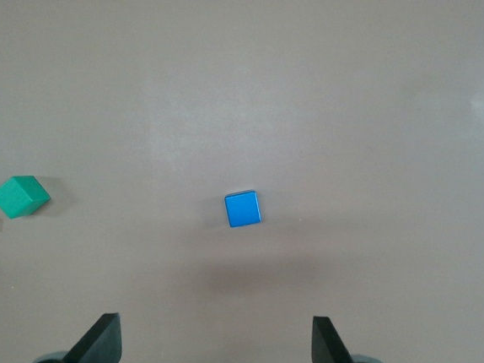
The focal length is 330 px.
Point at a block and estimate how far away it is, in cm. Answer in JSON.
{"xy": [22, 194], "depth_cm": 50.4}
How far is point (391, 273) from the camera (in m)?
0.579
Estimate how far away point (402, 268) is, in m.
0.578
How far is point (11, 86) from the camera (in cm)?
53.2
